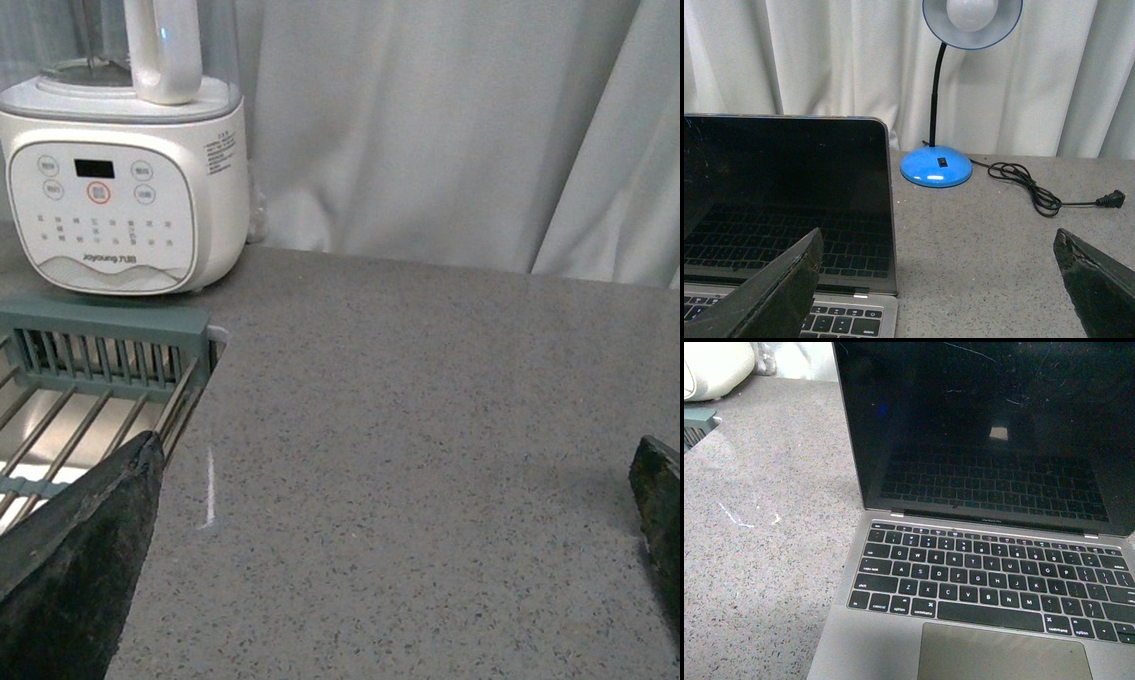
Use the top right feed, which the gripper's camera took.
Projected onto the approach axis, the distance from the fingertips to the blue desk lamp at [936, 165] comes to 15.7 in.
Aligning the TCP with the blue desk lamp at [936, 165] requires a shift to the right.
